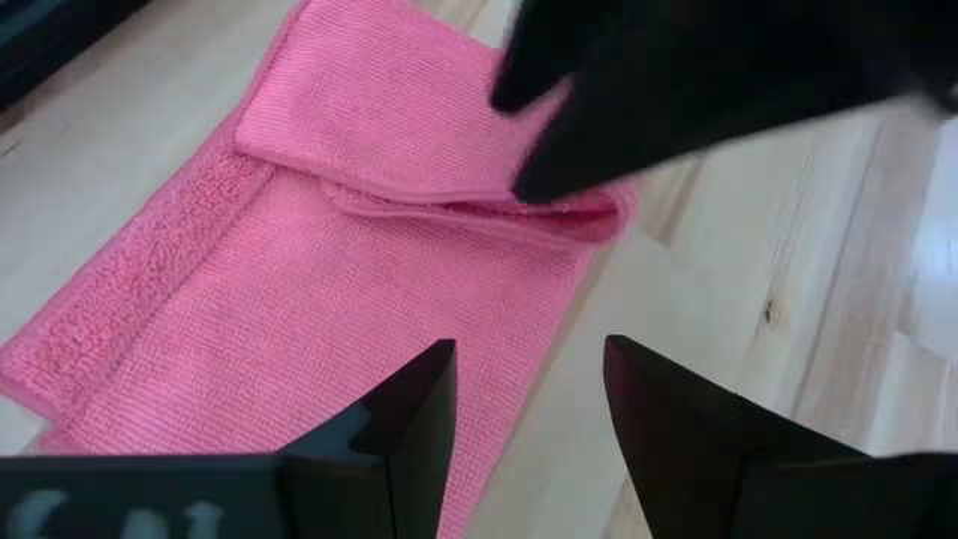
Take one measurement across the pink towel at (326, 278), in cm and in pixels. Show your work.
Actual size ≈ 15.8 cm
Edges: (160, 190), (529, 386)
Apparent size = √((529 - 160)² + (386 - 190)²) = 418 px
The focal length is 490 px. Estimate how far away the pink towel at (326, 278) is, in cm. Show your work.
Distance from the camera = focal length × actual size / apparent size = 490 × 15.8 / 418 = 18.5 cm
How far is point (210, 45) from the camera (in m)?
0.207
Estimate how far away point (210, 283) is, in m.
0.175
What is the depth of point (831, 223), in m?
0.234
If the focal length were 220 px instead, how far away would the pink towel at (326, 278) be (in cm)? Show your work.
Distance from the camera = focal length × actual size / apparent size = 220 × 15.8 / 418 = 8.3 cm
